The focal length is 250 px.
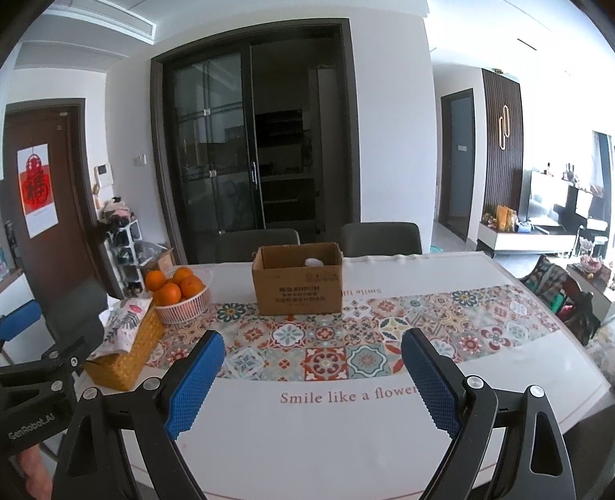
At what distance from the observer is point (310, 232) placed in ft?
10.705

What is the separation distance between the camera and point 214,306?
737 mm

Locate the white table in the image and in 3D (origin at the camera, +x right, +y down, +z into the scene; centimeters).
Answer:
(328, 449), at (3.4, 33.3, 31.5)

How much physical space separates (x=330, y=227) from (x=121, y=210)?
184.4 centimetres

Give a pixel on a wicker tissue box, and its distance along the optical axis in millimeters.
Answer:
(124, 349), 376 millimeters

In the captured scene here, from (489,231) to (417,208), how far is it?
1.358 m

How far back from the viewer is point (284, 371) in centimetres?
49.1

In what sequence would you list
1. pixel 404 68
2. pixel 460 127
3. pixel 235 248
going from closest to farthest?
pixel 235 248, pixel 404 68, pixel 460 127

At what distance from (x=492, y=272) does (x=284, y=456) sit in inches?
37.57

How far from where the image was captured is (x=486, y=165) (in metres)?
2.217

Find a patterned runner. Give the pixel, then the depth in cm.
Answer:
[348,341], 56.4 cm

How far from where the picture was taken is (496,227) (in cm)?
221.6

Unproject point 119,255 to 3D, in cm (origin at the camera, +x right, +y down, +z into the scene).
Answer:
(-166.1, 1.7, 171.7)

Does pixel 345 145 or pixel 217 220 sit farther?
pixel 217 220

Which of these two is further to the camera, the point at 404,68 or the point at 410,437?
the point at 404,68

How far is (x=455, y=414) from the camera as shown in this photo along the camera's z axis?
0.189 feet

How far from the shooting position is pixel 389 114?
1470 mm

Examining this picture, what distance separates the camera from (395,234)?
103.2 centimetres

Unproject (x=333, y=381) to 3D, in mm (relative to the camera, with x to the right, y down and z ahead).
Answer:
(52, 270, 456)

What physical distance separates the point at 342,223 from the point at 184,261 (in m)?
1.439
